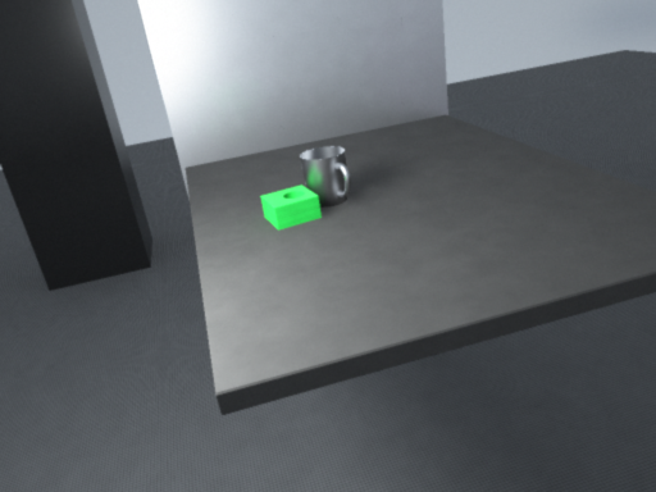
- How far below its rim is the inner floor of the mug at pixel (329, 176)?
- 0.09m
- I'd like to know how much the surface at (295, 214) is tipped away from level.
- 90 deg
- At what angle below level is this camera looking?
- 24 deg
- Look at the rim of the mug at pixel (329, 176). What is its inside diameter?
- 0.08m
